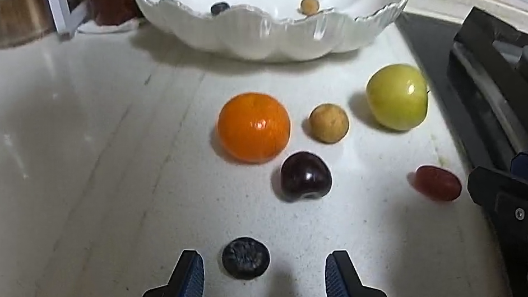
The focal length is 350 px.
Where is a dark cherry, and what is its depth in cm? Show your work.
Pixel: (306, 176)
Edge pixels: (280, 176), (331, 173)
Apparent span = √((331 - 280)² + (176 - 173)²) = 51 px
Real span ≈ 2.8 cm
Depth = focal length · real span / apparent span = 350 · 2.8 / 51 = 19.2 cm
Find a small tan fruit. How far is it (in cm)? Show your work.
Pixel: (328, 123)
Edge pixels: (307, 123), (349, 123)
Apparent span = 349 - 307 = 42 px
Real span ≈ 2.8 cm
Depth = focal length · real span / apparent span = 350 · 2.8 / 42 = 23.3 cm
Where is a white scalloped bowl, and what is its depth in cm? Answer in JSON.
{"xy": [358, 37], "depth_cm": 26.9}
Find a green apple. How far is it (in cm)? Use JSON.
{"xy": [397, 96], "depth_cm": 21.7}
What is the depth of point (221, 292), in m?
0.16
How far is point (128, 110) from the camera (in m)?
0.26
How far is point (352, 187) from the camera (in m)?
0.21
